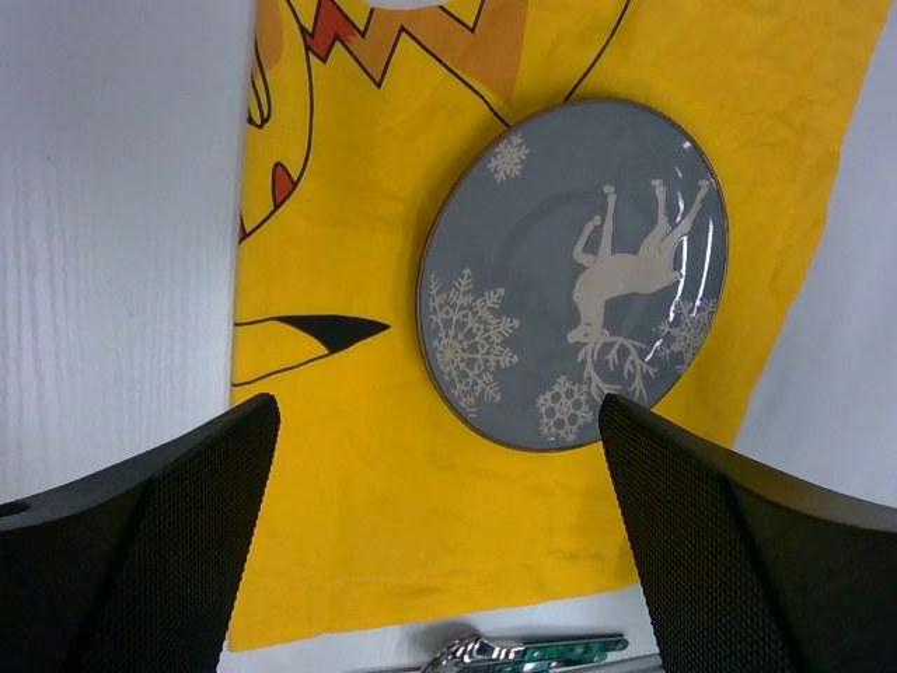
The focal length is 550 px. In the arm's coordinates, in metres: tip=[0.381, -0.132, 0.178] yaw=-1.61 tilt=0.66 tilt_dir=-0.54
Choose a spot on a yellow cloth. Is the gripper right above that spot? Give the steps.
Yellow cloth: at (400, 518)
Where the gripper would land: (334, 288)
Error right in the image ≈ 0.034 m
Error up in the image ≈ -0.154 m
Image right, in the arm's axes = (cos(yaw), sin(yaw)) = (cos(-1.61), sin(-1.61)) = (-0.039, -0.999)
Image up, in the arm's axes = (-sin(yaw), cos(yaw)) = (0.999, -0.039)
Move = error right × image right + error up × image up = 0.034 × (-0.039, -0.999) + (-0.154) × (0.999, -0.039) = (-0.155, -0.028) m
Goal = tip + move = (0.381, -0.132) + (-0.155, -0.028) = (0.226, -0.160) m
Distance to move = √((-0.155)² + (-0.028)²) = 0.158 m
Lined up (within 0.02 m)? 0.158 ≥ 0.02, so no
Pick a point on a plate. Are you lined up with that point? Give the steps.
Plate: at (571, 281)
Where the gripper would land: (334, 288)
Error right in the image ≈ 0.141 m
Error up in the image ≈ -0.004 m
Image right, in the arm's axes = (cos(yaw), sin(yaw)) = (cos(-1.61), sin(-1.61)) = (-0.039, -0.999)
Image up, in the arm's axes = (-sin(yaw), cos(yaw)) = (0.999, -0.039)
Move = error right × image right + error up × image up = 0.141 × (-0.039, -0.999) + (-0.004) × (0.999, -0.039) = (-0.009, -0.141) m
Goal = tip + move = (0.381, -0.132) + (-0.009, -0.141) = (0.372, -0.273) m
Distance to move = √((-0.009)² + (-0.141)²) = 0.141 m
Lined up (within 0.02 m)? 0.141 ≥ 0.02, so no
